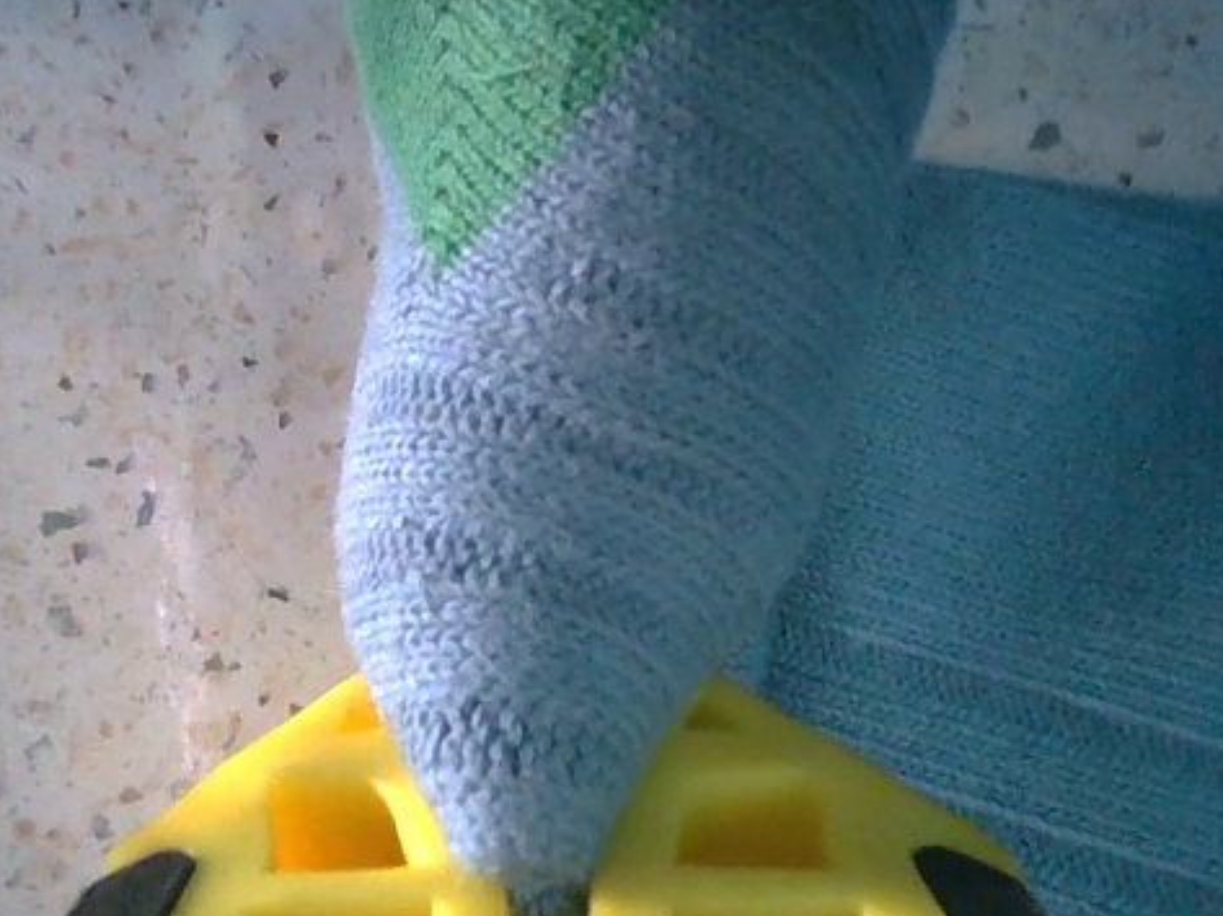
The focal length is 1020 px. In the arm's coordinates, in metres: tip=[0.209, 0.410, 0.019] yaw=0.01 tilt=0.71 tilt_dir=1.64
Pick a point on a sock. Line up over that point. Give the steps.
Sock: pixel (611, 456)
Spot straight below the gripper: (557, 723)
Gap right in the picture ≈ 0.006 m
Gap up in the picture ≈ 0.021 m
Picture right, in the arm's axes = (cos(yaw), sin(yaw)) = (cos(0.01), sin(0.01)) = (1.000, 0.010)
Picture up, in the arm's axes = (-sin(yaw), cos(yaw)) = (-0.010, 1.000)
Move = gap right × picture right + gap up × picture up = 0.006 × (1.000, 0.010) + 0.021 × (-0.010, 1.000) = (0.006, 0.021) m
Goal = tip + move = (0.209, 0.410) + (0.006, 0.021) = (0.215, 0.431) m
Distance to move = √(0.006² + 0.021²) = 0.022 m
Already lined up (within 0.02 m)? 0.022 ≥ 0.02, so no
